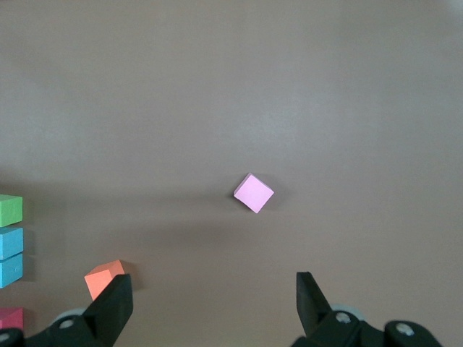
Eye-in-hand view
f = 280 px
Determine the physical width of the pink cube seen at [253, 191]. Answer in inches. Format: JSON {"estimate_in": 2.6}
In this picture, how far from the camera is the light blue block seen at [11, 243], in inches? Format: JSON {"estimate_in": 25.2}
